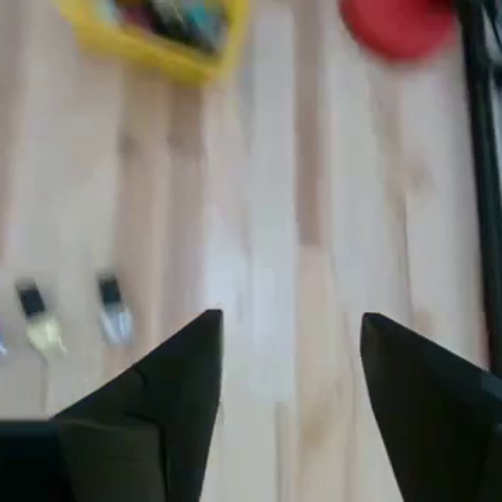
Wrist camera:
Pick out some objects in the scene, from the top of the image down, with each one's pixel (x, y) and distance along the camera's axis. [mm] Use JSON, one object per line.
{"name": "yellow plastic bin", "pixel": [187, 64], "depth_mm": 411}
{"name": "white and black marker", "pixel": [116, 317], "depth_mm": 394}

